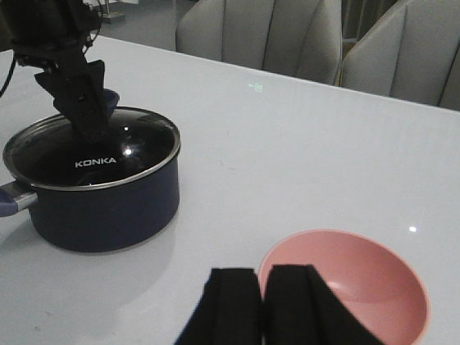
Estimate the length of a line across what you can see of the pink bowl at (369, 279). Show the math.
Real span: about 13.2 cm
Edge pixels: (273, 248), (427, 315)
Apparent span = sqrt((427 - 273)^2 + (315 - 248)^2) = 168 px
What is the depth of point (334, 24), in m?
1.037
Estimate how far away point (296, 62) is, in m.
1.134
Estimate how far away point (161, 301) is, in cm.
37.0
